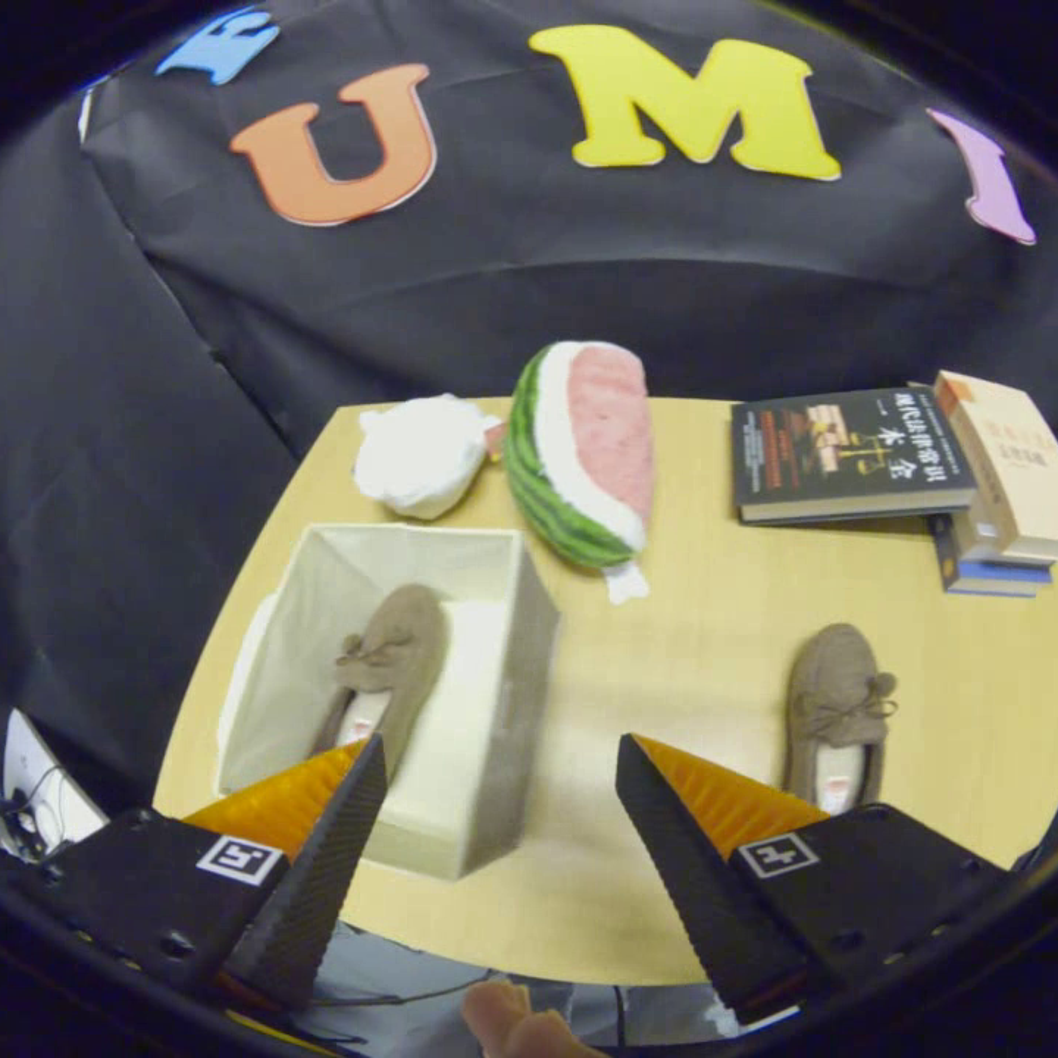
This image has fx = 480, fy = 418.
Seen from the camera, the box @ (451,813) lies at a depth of 34.2 centimetres.
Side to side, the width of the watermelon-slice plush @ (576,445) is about 13.5 centimetres.
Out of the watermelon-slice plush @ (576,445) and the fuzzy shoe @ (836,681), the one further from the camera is the watermelon-slice plush.
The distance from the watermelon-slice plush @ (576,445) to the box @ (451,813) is 39.0 centimetres.
